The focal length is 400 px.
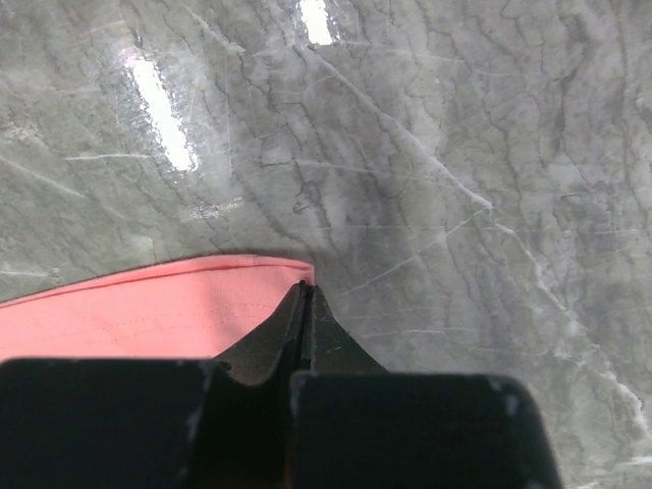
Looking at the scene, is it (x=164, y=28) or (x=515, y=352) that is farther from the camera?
(x=515, y=352)

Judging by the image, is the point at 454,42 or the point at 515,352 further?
the point at 515,352

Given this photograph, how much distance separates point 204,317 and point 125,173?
0.216ft

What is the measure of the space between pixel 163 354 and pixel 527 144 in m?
0.173

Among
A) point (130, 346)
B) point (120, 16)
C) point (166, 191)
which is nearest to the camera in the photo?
point (120, 16)

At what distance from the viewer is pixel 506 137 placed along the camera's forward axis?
0.143 metres

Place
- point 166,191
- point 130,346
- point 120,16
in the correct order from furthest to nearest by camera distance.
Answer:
point 130,346 → point 166,191 → point 120,16

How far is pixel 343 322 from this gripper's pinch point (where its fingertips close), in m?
0.030

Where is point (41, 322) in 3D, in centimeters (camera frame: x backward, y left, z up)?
(-16.9, 12.2, -3.2)

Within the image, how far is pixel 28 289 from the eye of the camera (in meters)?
0.165

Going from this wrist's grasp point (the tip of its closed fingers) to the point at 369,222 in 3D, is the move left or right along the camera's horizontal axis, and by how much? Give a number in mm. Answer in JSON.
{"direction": "right", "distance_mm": 23}

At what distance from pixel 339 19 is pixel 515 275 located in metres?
0.119

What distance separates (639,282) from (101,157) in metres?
0.221

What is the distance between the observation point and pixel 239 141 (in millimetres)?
143

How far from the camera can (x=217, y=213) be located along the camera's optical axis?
15.3 cm

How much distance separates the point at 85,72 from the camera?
0.440 ft

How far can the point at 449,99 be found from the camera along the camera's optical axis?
13.8 cm

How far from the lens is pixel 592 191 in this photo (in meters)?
0.151

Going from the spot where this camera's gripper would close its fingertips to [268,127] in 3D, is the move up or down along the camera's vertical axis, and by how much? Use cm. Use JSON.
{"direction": "up", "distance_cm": 6.0}

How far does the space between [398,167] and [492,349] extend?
0.311ft

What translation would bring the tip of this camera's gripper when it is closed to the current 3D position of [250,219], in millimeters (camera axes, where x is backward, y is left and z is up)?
(-5, 23, 28)

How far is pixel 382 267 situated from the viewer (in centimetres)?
16.2

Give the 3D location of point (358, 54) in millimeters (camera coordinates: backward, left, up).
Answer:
(-133, -11, 65)

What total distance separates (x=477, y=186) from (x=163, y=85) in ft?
0.388

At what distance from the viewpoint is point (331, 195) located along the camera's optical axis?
0.151 m

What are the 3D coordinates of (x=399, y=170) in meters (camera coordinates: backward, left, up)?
(-0.148, -0.028, 0.028)
